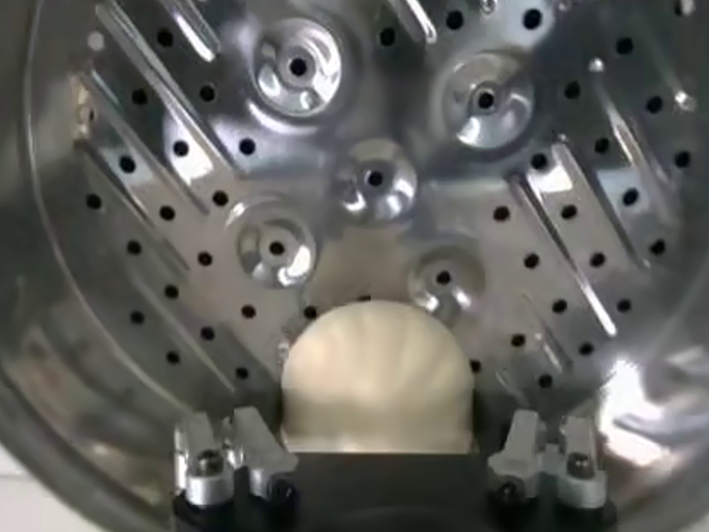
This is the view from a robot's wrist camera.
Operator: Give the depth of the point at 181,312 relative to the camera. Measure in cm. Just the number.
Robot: 25.3
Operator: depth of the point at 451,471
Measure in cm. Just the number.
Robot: 15.9
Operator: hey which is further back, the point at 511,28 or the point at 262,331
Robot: point at 262,331
